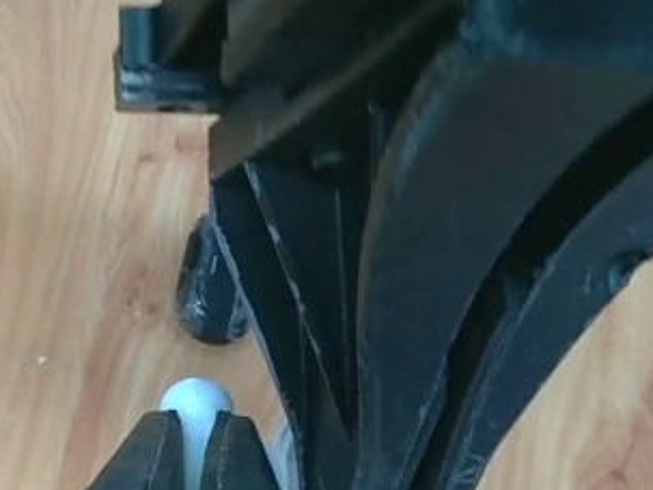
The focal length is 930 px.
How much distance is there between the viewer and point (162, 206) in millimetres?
458

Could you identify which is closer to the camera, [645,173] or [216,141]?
[645,173]

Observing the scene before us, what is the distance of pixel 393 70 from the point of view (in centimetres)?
10.4

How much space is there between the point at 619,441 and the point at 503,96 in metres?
0.471

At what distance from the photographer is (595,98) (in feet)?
0.297

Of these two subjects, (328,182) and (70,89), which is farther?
(70,89)

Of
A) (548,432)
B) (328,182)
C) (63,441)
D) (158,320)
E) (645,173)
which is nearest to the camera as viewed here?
(645,173)

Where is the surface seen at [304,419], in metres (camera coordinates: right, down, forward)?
(-0.004, 0.032, 0.169)

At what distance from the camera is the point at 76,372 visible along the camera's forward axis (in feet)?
1.348

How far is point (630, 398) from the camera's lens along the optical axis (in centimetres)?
53.3

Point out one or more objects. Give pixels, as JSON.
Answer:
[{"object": "small white bud", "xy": [190, 400]}]

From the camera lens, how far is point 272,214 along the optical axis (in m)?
0.152

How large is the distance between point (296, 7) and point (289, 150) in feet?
0.145

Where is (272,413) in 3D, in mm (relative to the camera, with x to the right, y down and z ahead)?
(-27, 82, 443)

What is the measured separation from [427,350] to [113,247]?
0.332 m

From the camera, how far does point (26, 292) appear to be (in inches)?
16.31

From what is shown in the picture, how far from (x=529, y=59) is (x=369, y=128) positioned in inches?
1.59

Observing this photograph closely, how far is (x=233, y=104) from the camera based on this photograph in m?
0.157
